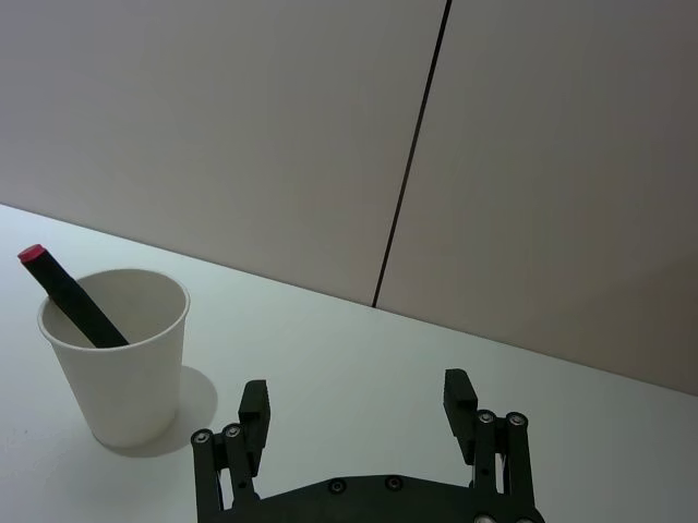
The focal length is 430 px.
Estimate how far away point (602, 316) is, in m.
0.448
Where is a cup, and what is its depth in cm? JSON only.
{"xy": [113, 369], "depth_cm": 25.9}
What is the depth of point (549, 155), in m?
0.381
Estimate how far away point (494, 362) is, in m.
0.469
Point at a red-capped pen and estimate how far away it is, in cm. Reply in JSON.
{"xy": [65, 291], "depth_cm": 27.5}
